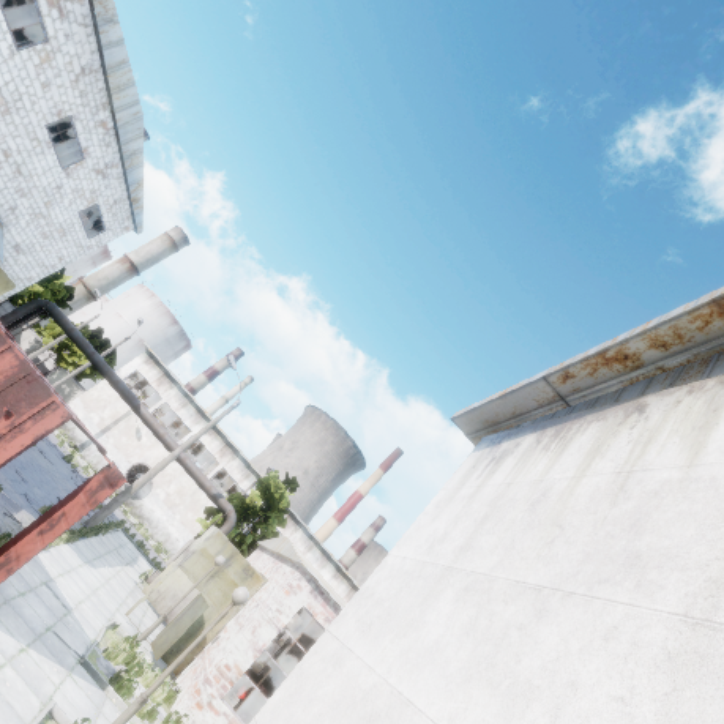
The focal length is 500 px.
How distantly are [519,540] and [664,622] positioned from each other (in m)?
2.25

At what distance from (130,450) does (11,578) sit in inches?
1460

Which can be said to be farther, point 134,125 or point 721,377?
point 134,125

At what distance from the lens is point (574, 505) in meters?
5.26

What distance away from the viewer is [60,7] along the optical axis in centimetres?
1558

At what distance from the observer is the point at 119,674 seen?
1344 cm

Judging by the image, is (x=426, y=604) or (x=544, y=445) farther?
(x=544, y=445)

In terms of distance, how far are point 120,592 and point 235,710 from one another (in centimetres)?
748

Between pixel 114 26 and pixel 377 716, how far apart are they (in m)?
21.2

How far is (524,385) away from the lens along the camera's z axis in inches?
308

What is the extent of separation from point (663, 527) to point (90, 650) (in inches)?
550

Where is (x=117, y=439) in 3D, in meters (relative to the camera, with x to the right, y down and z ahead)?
(-21.67, 6.54, 47.67)

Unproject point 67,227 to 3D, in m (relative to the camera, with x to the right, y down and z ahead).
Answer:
(-14.64, -6.86, 25.62)

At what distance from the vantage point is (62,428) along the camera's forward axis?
4663 cm

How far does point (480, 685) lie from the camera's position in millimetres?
4316

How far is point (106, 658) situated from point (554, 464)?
1336 centimetres

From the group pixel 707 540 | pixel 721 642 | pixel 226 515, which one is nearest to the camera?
pixel 721 642

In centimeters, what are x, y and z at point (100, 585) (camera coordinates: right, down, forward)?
(-920, 778, 1952)

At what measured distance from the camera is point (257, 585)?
2010cm

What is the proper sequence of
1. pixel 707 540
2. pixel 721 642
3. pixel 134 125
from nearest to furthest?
pixel 721 642, pixel 707 540, pixel 134 125

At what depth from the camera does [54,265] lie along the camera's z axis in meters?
27.7

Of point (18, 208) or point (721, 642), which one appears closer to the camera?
point (721, 642)

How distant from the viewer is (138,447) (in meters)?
48.0
